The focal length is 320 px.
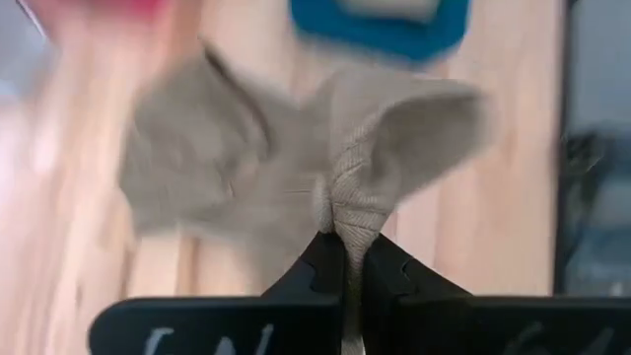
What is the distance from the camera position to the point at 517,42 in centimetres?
41.0

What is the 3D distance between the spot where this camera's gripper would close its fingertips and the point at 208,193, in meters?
0.244

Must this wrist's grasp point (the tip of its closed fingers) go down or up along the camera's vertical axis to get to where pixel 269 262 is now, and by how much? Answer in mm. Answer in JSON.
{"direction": "down", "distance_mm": 70}

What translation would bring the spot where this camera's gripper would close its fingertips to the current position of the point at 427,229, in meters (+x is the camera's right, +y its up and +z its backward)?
(0.117, -0.038, -0.262)

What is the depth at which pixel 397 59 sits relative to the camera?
1.244 ft

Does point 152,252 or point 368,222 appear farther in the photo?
point 152,252

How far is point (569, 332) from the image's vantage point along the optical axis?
0.035 meters

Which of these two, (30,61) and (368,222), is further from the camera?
(30,61)

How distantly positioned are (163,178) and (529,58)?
467 mm

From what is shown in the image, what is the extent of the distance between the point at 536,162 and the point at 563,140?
0.038 metres

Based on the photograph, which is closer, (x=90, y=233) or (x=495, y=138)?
(x=90, y=233)

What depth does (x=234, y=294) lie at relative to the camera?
33.9cm

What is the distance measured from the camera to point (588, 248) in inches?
15.20

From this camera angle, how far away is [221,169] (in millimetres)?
338

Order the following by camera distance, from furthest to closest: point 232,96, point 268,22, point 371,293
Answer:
point 268,22 → point 232,96 → point 371,293

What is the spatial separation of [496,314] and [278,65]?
371 millimetres

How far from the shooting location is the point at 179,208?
1.022 feet

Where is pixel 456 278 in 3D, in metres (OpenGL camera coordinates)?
(0.162, -0.114, -0.370)

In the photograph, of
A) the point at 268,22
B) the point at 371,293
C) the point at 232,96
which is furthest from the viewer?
the point at 268,22

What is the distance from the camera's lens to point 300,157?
0.342 meters

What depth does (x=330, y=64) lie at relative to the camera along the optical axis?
37.6cm

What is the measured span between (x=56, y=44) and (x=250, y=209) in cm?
27.7

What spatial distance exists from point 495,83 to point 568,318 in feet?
1.437

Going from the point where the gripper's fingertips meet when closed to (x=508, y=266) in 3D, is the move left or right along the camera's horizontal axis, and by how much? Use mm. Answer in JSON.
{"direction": "right", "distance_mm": 218}

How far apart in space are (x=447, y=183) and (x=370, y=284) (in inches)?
13.19

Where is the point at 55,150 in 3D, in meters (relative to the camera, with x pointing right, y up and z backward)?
(-0.275, 0.032, -0.331)

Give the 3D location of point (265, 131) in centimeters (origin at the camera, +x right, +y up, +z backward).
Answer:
(-5.3, 5.0, -32.6)
